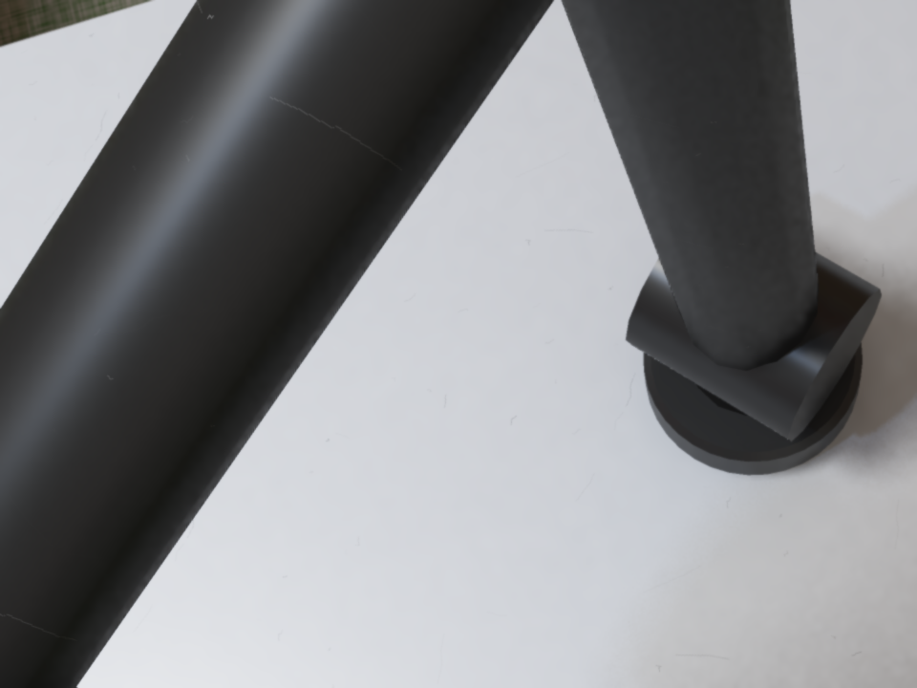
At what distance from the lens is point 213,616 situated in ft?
3.633

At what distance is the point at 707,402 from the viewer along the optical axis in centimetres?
107.4

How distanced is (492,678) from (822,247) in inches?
11.66

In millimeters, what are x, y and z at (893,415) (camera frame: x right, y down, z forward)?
(231, 38, 1096)

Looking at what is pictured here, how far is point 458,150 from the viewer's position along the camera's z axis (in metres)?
1.176

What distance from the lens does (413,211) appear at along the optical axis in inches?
45.98

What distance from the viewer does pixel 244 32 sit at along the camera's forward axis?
446 millimetres

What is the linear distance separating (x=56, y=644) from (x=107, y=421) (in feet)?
0.206

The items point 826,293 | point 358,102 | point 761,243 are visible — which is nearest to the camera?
point 358,102

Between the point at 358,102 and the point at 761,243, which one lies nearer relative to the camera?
the point at 358,102

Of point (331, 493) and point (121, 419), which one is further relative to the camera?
point (331, 493)

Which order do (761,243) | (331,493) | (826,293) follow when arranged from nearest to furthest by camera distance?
(761,243) < (826,293) < (331,493)

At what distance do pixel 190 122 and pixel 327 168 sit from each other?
0.032 meters

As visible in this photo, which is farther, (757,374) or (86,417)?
(757,374)

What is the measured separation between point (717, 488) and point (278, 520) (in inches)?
9.34

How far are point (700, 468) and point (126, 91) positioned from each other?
1.333 feet

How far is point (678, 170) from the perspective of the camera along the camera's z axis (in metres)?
0.687

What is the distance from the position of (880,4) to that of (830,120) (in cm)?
7.7

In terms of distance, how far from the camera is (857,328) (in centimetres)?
100.8

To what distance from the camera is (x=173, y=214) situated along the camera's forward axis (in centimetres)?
45.5

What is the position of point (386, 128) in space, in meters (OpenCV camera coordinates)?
(-0.016, -0.047, 0.450)

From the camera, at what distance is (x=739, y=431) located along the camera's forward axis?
1.067 metres

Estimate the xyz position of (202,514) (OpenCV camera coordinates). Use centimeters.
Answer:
(-14.0, 9.3, 112.7)
